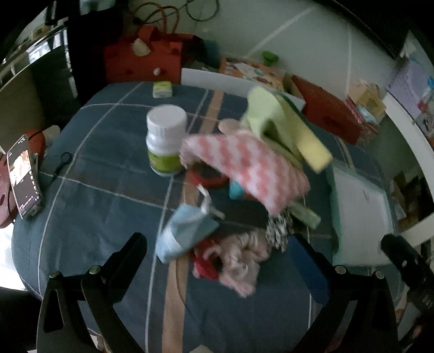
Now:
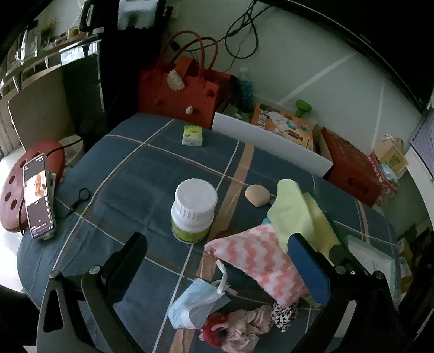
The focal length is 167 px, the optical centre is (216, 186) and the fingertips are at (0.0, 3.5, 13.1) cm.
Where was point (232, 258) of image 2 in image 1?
[204, 150]
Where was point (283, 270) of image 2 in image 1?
[262, 161]
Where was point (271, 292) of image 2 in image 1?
[255, 193]
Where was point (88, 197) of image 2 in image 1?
[69, 159]
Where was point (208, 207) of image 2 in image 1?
[178, 122]
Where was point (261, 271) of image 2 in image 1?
[239, 166]
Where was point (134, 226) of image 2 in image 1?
[114, 172]
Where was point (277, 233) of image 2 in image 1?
[248, 119]
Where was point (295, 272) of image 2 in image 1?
[274, 163]
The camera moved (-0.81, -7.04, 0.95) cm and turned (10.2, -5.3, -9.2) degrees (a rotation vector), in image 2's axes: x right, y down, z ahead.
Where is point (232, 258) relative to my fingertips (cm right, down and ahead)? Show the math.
Same point in image 1: (204, 150)
Lens distortion: small
Corrected for the turn = (204, 150) rotated by (-10.2, 5.3, 9.2) degrees = (223, 180)
Disparity in y = 180 - 258 = -78 px
Pixels from centre = 180 - 186 = -6 px
Depth = (focal length × move down - pixels from centre × move ahead) / disparity = (167 × (-7.04) - (-6) × 0.95) / (-78) = (-1175.68 - (-5.7)) / (-78) = -1169.98 / (-78) = 15.0 cm
Right of the camera ≈ 1.5 cm
Down from the camera ≈ 6.8 cm
From the fingertips = (right, down, depth) - fingertips = (1.5, 6.8, 15.0) - (0.0, 3.5, 13.1) = (1.5, 3.3, 1.9) cm
Would closing now pinch that exact spot? no
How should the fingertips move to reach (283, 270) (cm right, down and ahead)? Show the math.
Same point in image 1: (262, 161)
Lens distortion: too large to triangulate
Depth by eye ≈ 14.0 cm
Right of the camera ≈ 6.6 cm
Down from the camera ≈ 8.1 cm
From the fingertips = (right, down, depth) - fingertips = (6.6, 8.1, 14.0) - (0.0, 3.5, 13.1) = (6.6, 4.6, 0.9) cm
Would closing now pinch that exact spot? no
